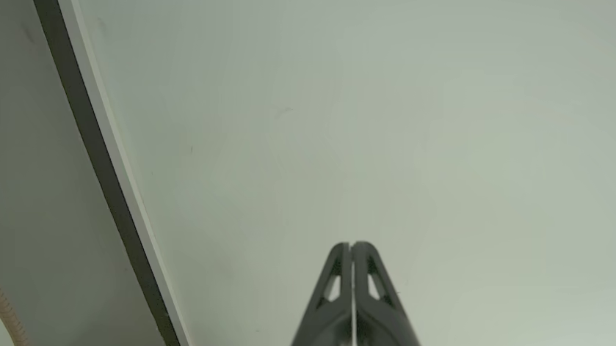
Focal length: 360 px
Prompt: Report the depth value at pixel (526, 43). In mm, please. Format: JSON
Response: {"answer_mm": 545}

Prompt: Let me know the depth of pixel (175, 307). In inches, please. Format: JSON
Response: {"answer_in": 33.8}

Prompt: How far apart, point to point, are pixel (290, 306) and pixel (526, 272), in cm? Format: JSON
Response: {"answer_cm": 53.4}

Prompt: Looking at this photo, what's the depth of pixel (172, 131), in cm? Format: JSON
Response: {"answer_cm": 67.5}

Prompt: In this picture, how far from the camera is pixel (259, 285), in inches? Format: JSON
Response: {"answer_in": 31.6}

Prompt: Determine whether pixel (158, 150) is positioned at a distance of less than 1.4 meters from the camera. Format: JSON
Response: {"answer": true}

